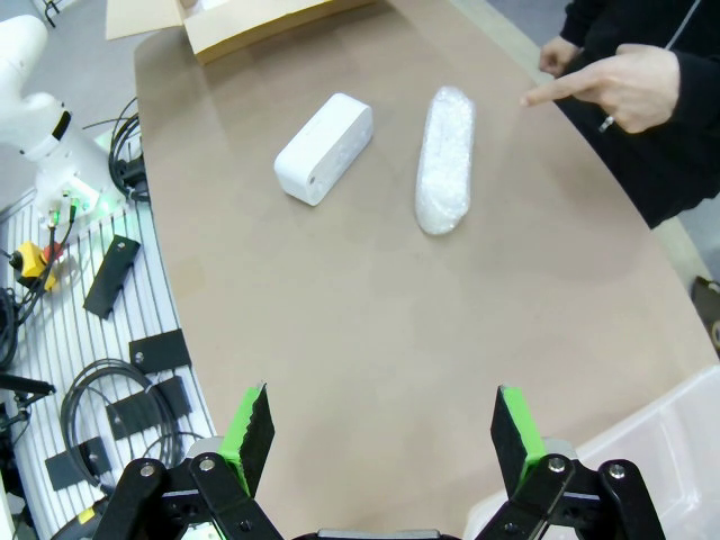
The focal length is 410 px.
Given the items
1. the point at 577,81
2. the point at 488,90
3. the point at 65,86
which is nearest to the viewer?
the point at 577,81

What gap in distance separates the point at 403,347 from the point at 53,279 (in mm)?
689

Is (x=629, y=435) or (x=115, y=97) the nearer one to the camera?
(x=629, y=435)

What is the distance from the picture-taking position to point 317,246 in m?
0.474

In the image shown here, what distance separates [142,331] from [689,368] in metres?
0.805

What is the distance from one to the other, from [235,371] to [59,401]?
0.442 meters

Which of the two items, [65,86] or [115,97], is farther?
[65,86]

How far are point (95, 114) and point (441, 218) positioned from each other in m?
2.354

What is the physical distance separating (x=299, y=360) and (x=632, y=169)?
61.3cm

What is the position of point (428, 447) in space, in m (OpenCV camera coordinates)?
(0.069, 0.173, 0.388)

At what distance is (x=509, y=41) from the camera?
1755mm

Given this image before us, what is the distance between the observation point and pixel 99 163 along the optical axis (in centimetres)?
66.3

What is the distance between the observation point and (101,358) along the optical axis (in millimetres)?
589

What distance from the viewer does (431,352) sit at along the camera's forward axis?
1.387 feet

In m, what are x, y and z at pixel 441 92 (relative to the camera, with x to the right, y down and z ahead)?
(0.097, -0.221, 0.444)

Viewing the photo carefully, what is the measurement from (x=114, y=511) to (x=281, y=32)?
74.6 cm

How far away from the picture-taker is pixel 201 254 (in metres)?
0.482

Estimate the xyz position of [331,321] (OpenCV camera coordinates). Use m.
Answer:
(-0.032, 0.047, 0.442)

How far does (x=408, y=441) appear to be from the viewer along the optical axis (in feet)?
1.285

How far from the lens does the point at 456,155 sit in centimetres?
41.3

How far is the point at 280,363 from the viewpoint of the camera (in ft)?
1.408

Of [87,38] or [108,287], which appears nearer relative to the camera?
[108,287]

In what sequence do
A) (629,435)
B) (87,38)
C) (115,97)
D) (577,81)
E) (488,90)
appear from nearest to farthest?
(577,81), (629,435), (488,90), (115,97), (87,38)
